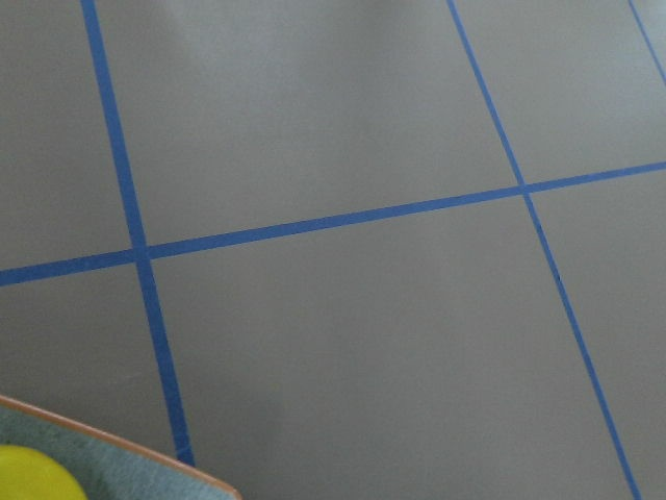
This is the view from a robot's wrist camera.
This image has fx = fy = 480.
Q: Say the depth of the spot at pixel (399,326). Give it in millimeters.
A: 420 millimeters or so.
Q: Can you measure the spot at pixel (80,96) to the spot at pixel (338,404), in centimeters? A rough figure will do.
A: Approximately 31 centimeters.
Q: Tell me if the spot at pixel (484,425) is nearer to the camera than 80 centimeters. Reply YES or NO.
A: YES.
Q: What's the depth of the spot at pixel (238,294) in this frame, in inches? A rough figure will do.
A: 15 inches.
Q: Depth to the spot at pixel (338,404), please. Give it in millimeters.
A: The camera is 378 millimeters from the spot at pixel (338,404).
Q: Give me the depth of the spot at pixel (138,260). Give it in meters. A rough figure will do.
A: Looks like 0.35 meters.
